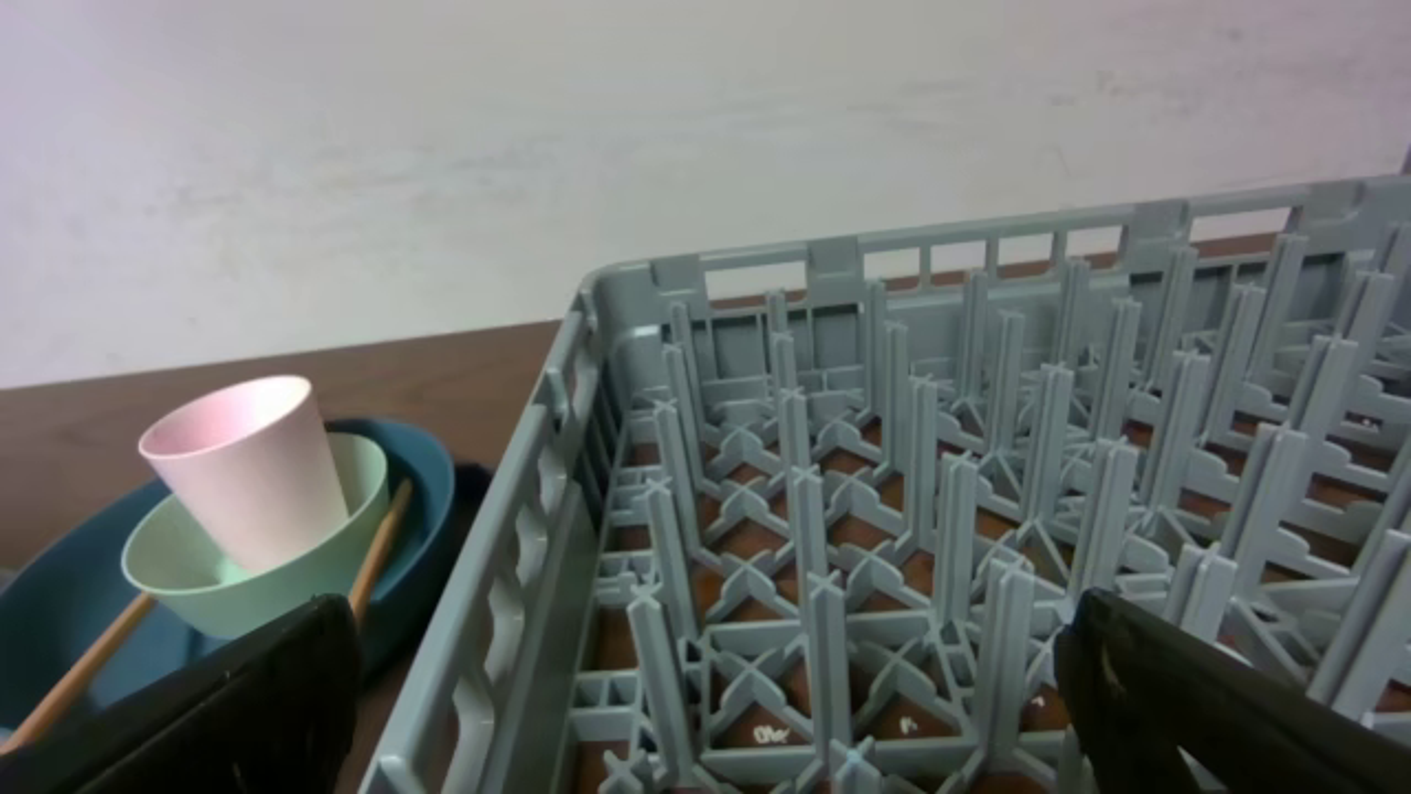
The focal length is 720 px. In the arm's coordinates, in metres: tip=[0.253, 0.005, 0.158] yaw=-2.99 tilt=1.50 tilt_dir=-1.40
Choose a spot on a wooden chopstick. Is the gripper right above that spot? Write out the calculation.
Wooden chopstick: pixel (71, 687)
Where the gripper would land: below the picture
Error right in the picture ≈ -0.254 m
Error up in the picture ≈ 0.109 m
Picture right, in the arm's axes = (cos(yaw), sin(yaw)) = (cos(-2.99), sin(-2.99)) = (-0.989, -0.151)
Picture up, in the arm's axes = (-sin(yaw), cos(yaw)) = (0.151, -0.989)
Move = error right · picture right + error up · picture up = -0.254 · (-0.989, -0.151) + 0.109 · (0.151, -0.989) = (0.268, -0.069) m
Goal = tip + move = (0.253, 0.005) + (0.268, -0.069) = (0.521, -0.064) m
Distance to move = √(0.268² + (-0.069)²) = 0.277 m
Lined up (within 0.02 m)? 0.277 ≥ 0.02, so no
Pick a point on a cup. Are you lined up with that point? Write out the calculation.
Cup: pixel (237, 453)
Where the gripper would land: below the picture
Error right in the picture ≈ -0.218 m
Error up in the picture ≈ 0.192 m
Picture right, in the arm's axes = (cos(yaw), sin(yaw)) = (cos(-2.99), sin(-2.99)) = (-0.989, -0.151)
Picture up, in the arm's axes = (-sin(yaw), cos(yaw)) = (0.151, -0.989)
Move = error right · picture right + error up · picture up = -0.218 · (-0.989, -0.151) + 0.192 · (0.151, -0.989) = (0.245, -0.157) m
Goal = tip + move = (0.253, 0.005) + (0.245, -0.157) = (0.498, -0.152) m
Distance to move = √(0.245² + (-0.157)²) = 0.291 m
Lined up (within 0.02 m)? 0.291 ≥ 0.02, so no
